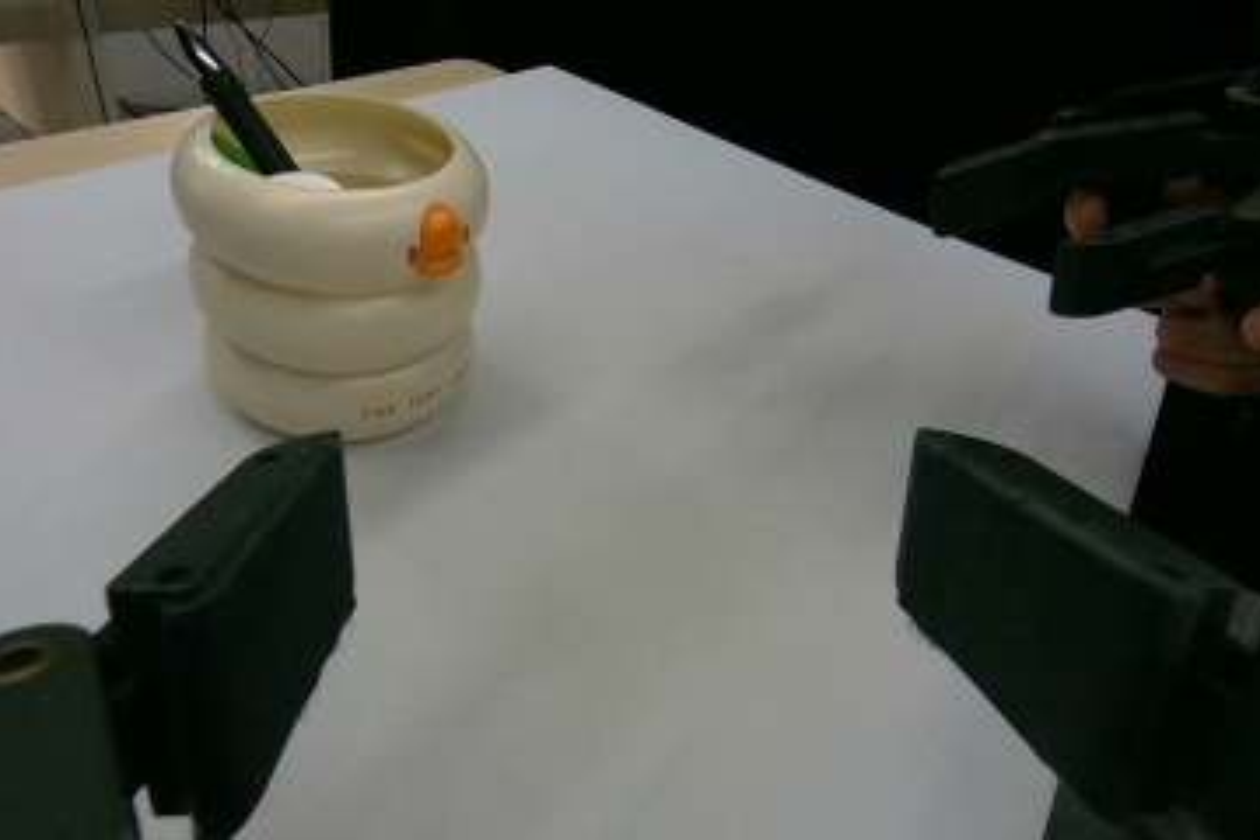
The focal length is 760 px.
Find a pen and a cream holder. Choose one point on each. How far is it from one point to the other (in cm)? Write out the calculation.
Pen: at (225, 92), depth ≈ 24.0 cm
Cream holder: at (334, 271), depth ≈ 22.6 cm
Difference across the image ≈ 7.2 cm
Depth difference = 24.0 − 22.6 = 1.4 cm
Total distance = √(difference across the image² + depth difference²) = √(7.2² + 1.4²) = 7.3 cm
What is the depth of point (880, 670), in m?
0.245
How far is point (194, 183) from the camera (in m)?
0.226
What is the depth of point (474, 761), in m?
0.202
